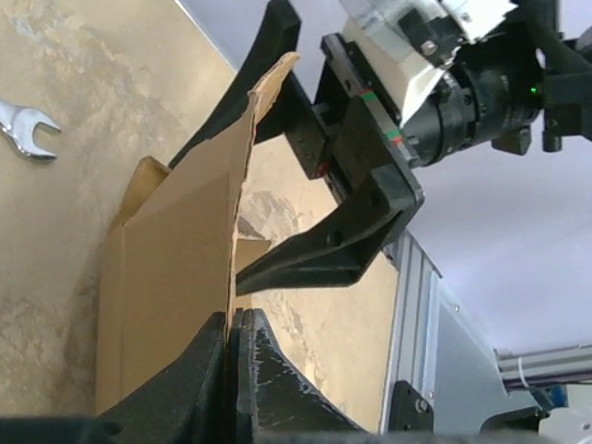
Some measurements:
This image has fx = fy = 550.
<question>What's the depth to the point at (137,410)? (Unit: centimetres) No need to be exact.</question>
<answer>The point at (137,410) has a depth from the camera of 8 centimetres.</answer>
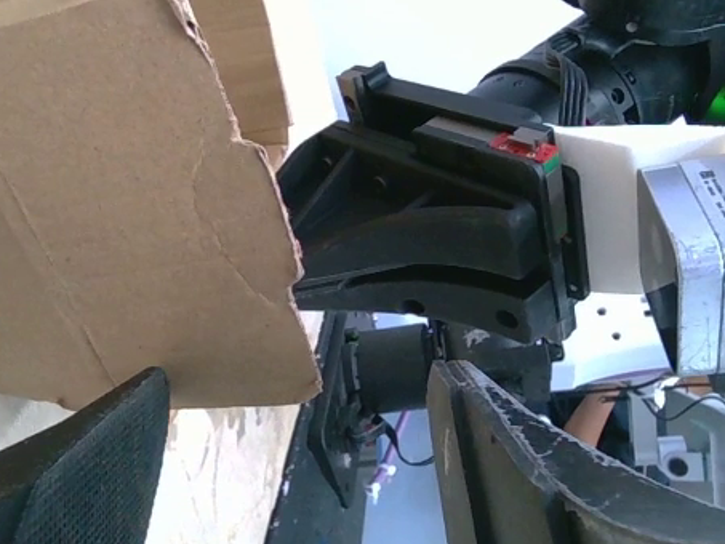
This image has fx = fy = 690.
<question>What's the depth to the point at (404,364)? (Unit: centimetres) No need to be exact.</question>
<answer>The point at (404,364) has a depth from the camera of 49 centimetres.</answer>
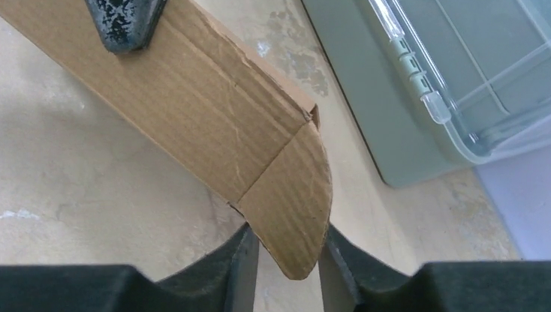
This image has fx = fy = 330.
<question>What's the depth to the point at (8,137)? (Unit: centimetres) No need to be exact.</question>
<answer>The point at (8,137) has a depth from the camera of 24 centimetres.</answer>
